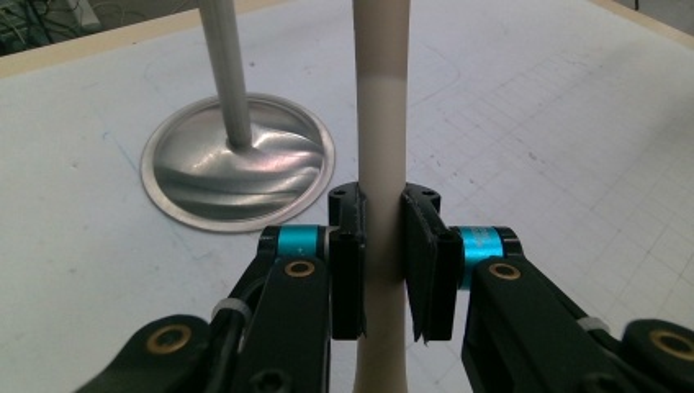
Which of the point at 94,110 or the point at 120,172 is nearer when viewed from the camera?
the point at 120,172

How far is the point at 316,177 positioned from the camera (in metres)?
0.277

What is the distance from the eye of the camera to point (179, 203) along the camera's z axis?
242 millimetres

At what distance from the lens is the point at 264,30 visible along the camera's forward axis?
399mm

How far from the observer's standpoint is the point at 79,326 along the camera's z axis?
197 mm

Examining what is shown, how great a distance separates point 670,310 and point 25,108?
51.1cm

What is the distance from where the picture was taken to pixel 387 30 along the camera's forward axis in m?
0.086

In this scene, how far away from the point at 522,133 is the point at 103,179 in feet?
1.171

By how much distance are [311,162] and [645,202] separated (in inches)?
11.25

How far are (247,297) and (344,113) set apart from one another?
0.277 m

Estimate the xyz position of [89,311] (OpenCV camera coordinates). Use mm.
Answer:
(-148, 66, 202)

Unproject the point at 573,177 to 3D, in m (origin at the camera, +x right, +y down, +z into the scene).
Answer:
(0.198, -0.017, 0.309)

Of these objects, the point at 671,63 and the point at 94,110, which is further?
the point at 671,63

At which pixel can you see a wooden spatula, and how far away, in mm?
(380, 123), 91 mm

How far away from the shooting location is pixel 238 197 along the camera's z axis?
0.251m

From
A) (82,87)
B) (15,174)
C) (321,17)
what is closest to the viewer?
(15,174)

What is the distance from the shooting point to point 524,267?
2.68 inches

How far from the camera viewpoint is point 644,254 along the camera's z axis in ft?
0.879
